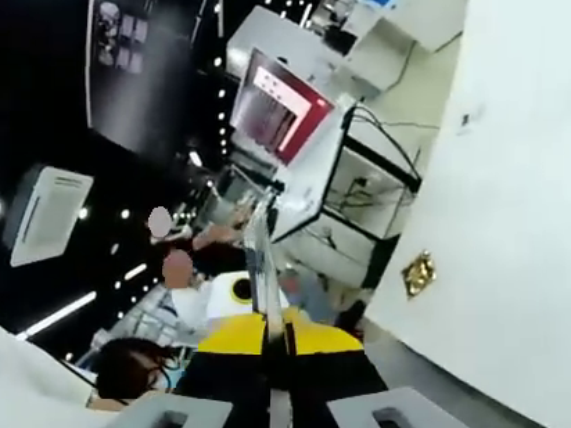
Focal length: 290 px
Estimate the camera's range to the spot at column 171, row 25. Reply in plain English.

In camera coordinates, the spot at column 171, row 25 has a depth of 49.7 centimeters.

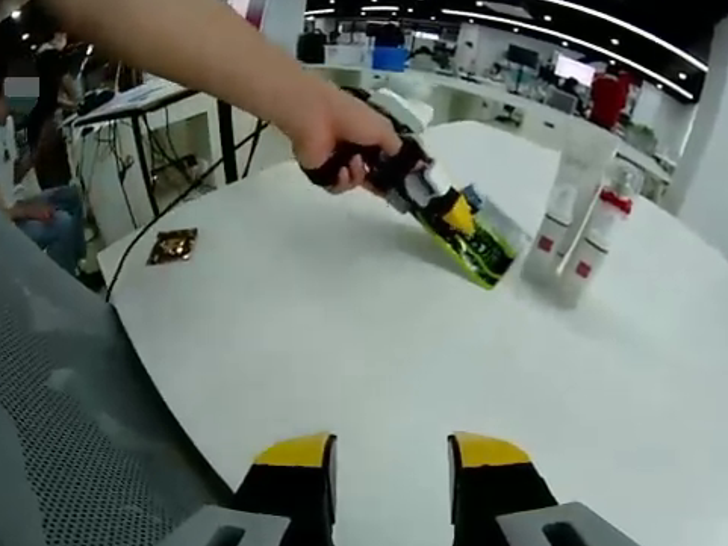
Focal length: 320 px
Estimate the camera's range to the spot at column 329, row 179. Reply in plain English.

In camera coordinates, the spot at column 329, row 179 has a depth of 29.9 centimeters.

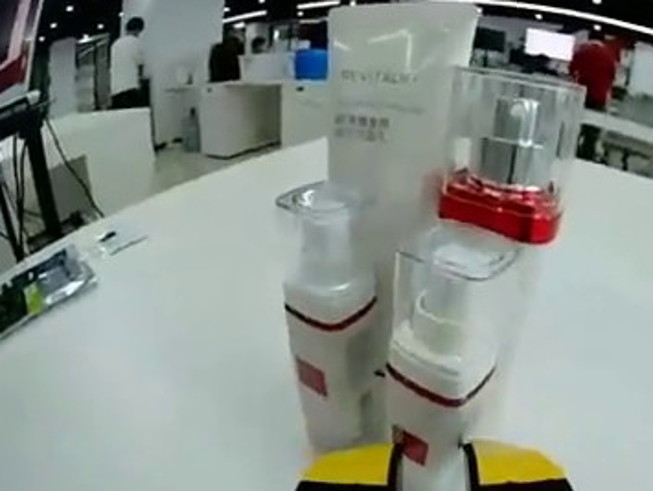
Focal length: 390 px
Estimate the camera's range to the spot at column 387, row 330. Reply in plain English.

In camera coordinates, the spot at column 387, row 330 has a depth of 14.1 centimeters.

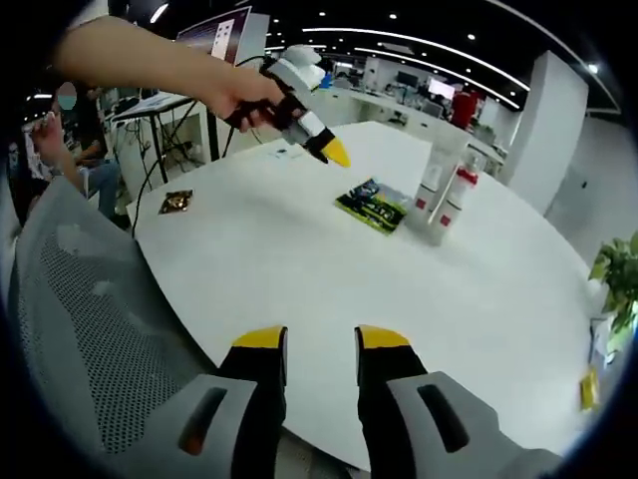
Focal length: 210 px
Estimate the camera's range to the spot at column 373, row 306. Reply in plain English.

In camera coordinates, the spot at column 373, row 306 has a depth of 22.7 centimeters.

